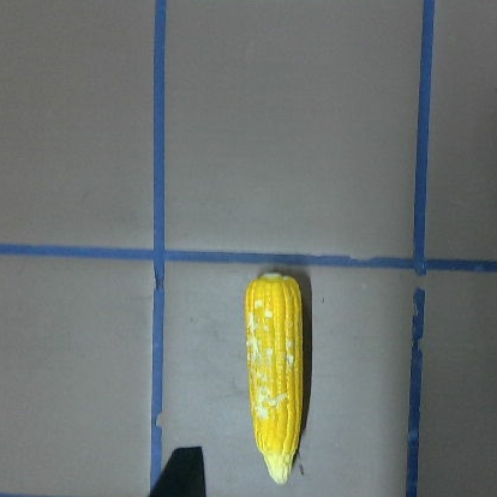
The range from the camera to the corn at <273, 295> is 18.5 inches.
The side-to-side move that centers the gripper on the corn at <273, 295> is 2.3 inches to the left.
